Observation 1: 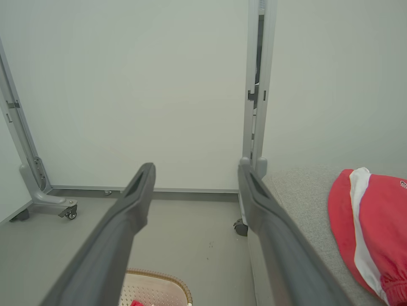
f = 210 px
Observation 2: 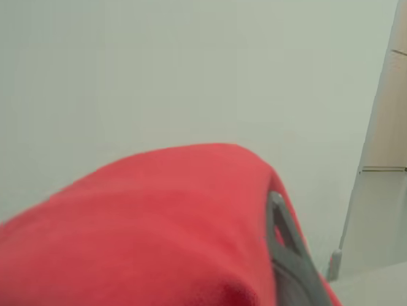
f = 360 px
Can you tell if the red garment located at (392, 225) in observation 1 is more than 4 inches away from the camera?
yes

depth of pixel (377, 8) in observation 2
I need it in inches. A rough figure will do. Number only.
36

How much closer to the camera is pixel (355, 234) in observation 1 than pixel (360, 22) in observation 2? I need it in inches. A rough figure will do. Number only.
23

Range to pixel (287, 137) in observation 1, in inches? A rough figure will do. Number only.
32

